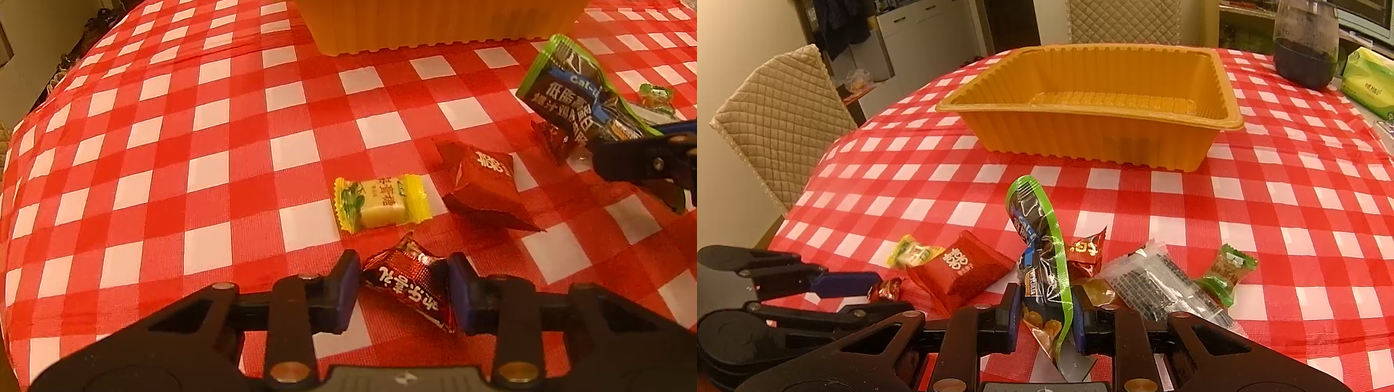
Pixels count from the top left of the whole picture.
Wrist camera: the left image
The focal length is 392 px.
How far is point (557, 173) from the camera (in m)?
0.215
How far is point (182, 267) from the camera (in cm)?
17.0
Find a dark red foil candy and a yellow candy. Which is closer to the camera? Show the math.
Dark red foil candy: at (409, 287), depth ≈ 14.1 cm
Yellow candy: at (381, 201), depth ≈ 18.5 cm
Compare the depths: 14.1 < 18.5
Closer: dark red foil candy
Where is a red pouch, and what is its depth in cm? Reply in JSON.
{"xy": [480, 181], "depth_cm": 17.1}
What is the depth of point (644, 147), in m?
0.144
